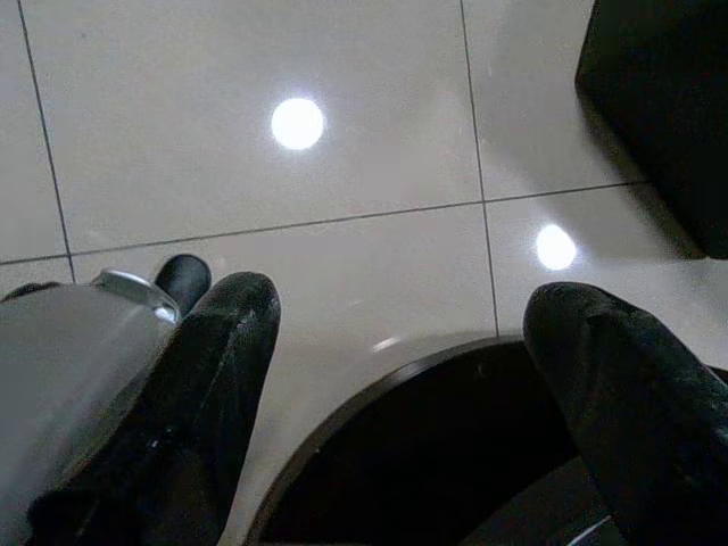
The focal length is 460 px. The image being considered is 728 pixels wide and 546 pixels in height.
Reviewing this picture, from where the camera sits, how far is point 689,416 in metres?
0.060

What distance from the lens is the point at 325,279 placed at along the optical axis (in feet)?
2.068

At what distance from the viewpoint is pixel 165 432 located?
0.189 feet

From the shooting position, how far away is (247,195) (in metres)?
0.598

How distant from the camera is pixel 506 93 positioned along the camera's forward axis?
653mm

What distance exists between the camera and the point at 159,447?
0.056 meters

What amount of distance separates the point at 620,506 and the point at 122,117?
2.094ft

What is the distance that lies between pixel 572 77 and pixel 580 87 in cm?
2.4

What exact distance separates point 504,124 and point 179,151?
445 millimetres

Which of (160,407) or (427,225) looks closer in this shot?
(160,407)

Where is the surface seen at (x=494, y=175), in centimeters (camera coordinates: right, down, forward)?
(18.9, -13.6, 66.8)

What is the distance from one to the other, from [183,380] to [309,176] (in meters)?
0.568

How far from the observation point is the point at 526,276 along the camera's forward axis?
687 mm

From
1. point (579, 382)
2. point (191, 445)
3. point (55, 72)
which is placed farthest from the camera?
point (55, 72)

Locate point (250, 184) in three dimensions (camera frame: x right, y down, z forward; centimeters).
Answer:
(-14.6, -11.0, 59.7)

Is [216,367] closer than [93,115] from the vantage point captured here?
Yes

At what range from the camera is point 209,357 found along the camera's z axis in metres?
0.067

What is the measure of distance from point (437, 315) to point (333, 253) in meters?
0.172

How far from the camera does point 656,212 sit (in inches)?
29.65

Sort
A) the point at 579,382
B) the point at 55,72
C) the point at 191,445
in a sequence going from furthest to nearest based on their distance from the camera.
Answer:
1. the point at 55,72
2. the point at 579,382
3. the point at 191,445

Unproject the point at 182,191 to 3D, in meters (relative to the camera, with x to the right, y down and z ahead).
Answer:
(-0.228, -0.099, 0.583)

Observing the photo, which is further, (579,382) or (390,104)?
(390,104)

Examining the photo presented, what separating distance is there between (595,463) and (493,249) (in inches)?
24.21
